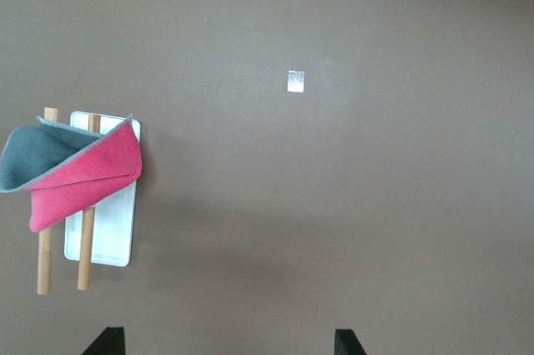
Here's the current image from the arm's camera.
**Question:** I'm teleoperating. How do I nudge the gripper in its own frame to get to the cloth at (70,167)? A rough figure will do. Answer in a sentence.
**Answer:** Move 211 millimeters to the left, 80 millimeters up and 269 millimeters forward.

